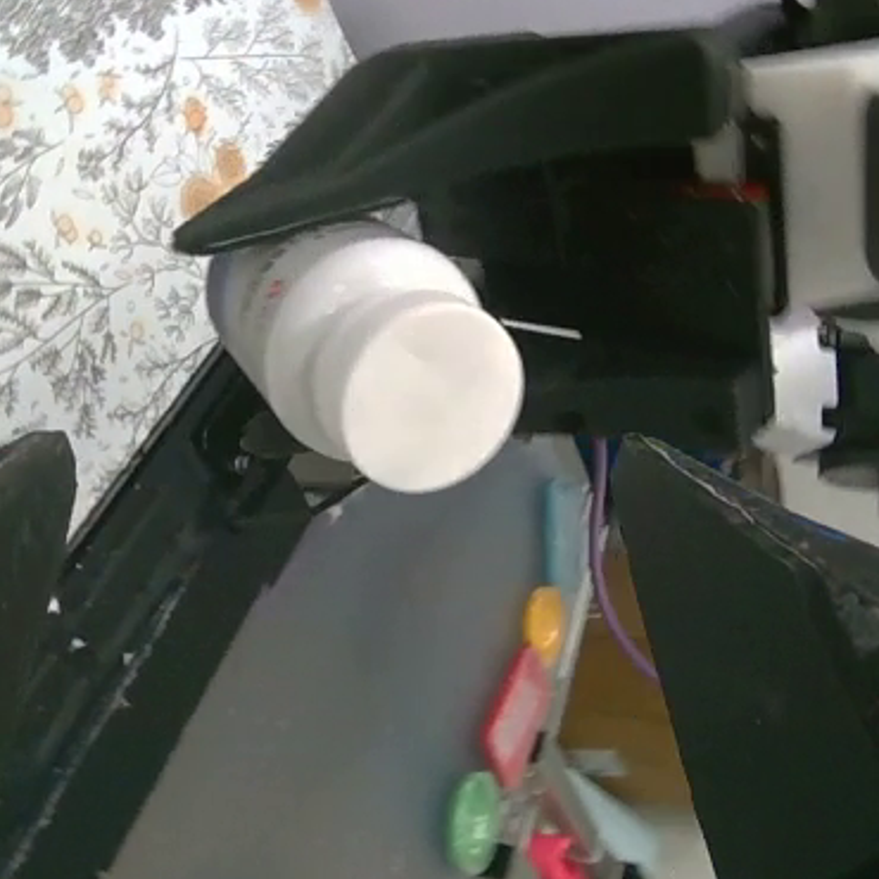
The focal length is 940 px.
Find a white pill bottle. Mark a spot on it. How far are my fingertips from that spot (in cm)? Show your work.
Where the fingertips would meet: at (343, 456), depth: about 14.9 cm
White pill bottle: at (352, 321), depth: about 17.4 cm
Forward = object depth - fingertip depth = 17.4 - 14.9 = 2.5 cm
Right of the fingertips: about 0.1 cm
Down from the fingertips: about -2.2 cm
Distance = sqrt(forward^2 + right^2 + down^2) = sqrt(2.5^2 + 0.1^2 + (-2.2)^2) = 3.3 cm
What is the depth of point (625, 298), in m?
0.232
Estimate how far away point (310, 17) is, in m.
0.675
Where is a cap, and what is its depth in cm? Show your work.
Pixel: (414, 369)
Opposite edges: (312, 391), (521, 391)
Size in the image = 521 - 312 = 209 px
Actual size: about 4.2 cm
Distance = focal length * actual size / size in the image = 940 * 4.2 / 209 = 18.9 cm
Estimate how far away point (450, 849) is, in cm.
72.5
